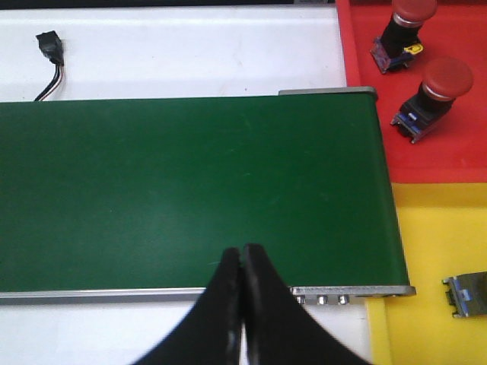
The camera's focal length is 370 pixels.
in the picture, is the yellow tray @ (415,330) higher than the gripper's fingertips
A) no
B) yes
A
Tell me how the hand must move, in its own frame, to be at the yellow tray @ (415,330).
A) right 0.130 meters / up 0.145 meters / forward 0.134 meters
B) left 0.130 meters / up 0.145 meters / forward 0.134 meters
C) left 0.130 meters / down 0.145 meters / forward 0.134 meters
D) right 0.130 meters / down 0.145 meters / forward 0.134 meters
D
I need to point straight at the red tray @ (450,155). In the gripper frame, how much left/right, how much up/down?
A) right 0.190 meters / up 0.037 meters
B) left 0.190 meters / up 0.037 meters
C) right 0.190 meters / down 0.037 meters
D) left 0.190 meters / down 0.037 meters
C
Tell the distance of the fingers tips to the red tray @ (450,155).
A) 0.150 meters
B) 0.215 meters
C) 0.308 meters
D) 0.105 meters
C
